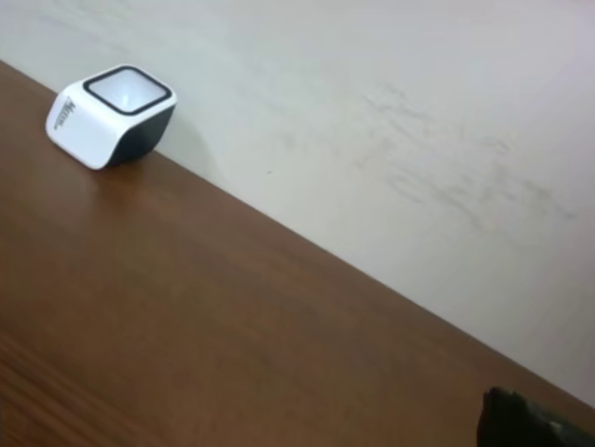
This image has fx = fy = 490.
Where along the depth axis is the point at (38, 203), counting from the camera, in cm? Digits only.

40.7

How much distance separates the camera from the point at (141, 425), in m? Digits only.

0.282

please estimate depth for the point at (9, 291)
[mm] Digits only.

309

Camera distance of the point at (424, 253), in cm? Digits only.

63.8

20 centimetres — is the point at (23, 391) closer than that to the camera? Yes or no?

No

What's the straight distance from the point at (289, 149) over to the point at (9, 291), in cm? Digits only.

38.2

